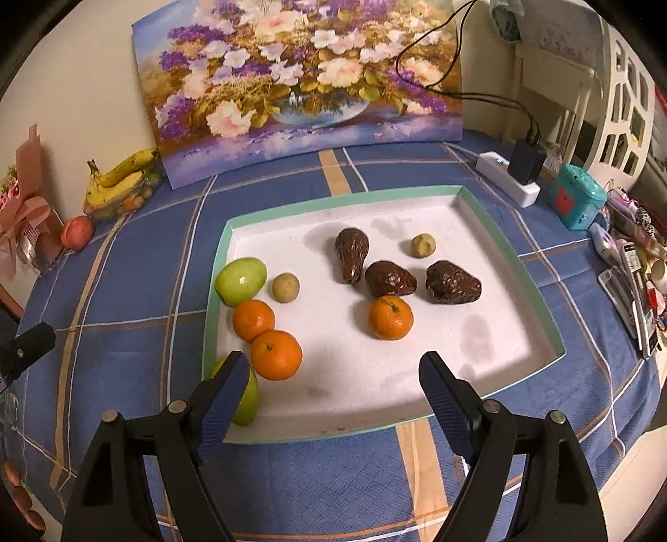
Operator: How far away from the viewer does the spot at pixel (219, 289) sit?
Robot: 21.3 cm
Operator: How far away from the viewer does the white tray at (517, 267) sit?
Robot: 20.5 cm
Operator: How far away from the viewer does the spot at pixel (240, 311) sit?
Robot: 19.8 cm
